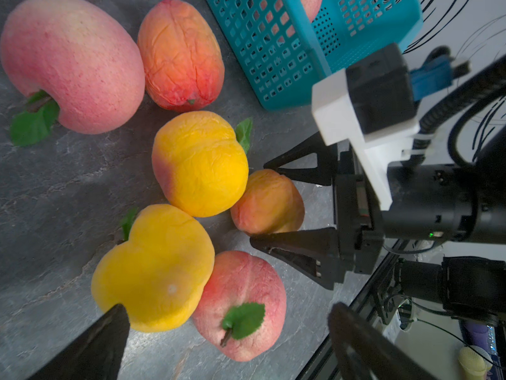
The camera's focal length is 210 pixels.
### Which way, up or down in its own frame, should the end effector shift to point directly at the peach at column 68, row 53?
Shift up.

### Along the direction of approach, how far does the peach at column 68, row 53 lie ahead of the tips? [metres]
0.066 metres forward.

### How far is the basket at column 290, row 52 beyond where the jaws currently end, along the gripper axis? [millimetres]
Roughly 162 millimetres ahead of the tips.

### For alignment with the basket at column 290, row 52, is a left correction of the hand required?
Nope

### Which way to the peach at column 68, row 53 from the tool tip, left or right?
Pretty sure it's left.

